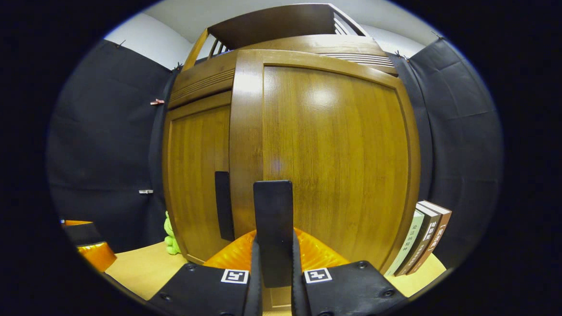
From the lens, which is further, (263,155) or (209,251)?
(209,251)

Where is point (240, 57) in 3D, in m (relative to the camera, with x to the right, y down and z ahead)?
(-0.050, -0.149, 0.156)

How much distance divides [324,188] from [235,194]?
9.4cm

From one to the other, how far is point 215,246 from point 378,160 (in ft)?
1.225

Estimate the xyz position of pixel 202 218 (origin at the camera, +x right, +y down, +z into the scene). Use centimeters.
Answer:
(-17.2, 15.2, 28.4)

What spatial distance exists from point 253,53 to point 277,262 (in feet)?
0.852

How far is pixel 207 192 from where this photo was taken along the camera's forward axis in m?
0.279

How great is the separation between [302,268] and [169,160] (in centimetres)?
38.8

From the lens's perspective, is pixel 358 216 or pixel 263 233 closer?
pixel 263 233

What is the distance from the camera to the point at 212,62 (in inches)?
12.18

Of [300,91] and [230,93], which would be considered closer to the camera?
[300,91]

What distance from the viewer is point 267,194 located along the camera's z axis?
10.5 cm

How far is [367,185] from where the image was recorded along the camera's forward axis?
0.167m

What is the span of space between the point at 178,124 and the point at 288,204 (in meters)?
0.362

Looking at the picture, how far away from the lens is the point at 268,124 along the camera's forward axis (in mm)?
159

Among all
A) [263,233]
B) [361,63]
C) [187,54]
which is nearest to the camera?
[263,233]

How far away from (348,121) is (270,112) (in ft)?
0.306

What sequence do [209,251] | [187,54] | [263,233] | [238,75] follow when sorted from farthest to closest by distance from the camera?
[187,54], [209,251], [238,75], [263,233]

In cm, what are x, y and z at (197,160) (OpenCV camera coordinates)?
(-17.5, 0.5, 29.0)

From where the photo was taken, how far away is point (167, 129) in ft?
1.050

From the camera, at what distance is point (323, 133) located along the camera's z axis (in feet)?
0.543

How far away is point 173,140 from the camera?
1.038 feet

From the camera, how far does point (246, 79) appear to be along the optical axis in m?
0.153
